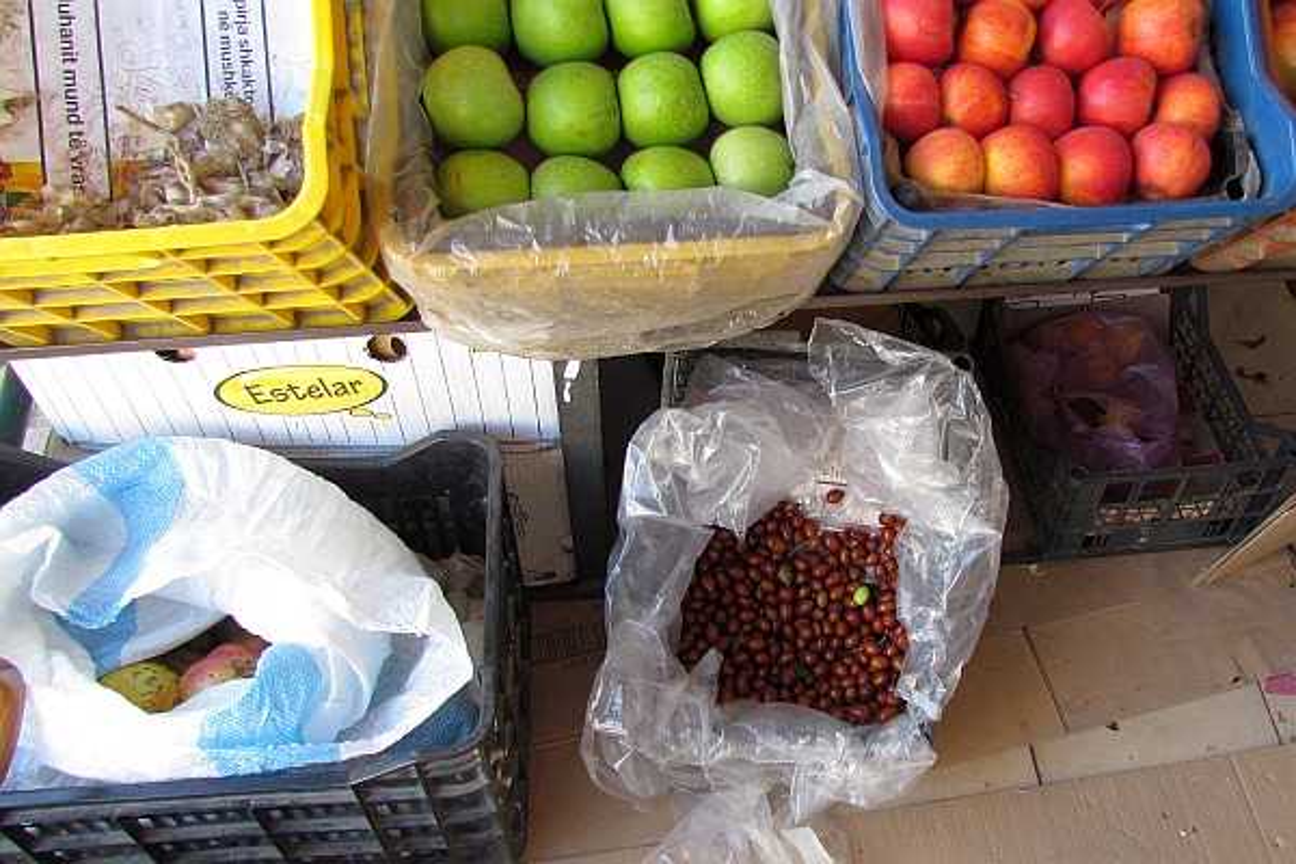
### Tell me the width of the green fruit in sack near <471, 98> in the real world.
Around 0.08 metres across.

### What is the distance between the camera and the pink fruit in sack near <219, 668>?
Depth: 1.32 metres.

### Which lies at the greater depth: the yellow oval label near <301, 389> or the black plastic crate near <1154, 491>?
The black plastic crate, I'd say.

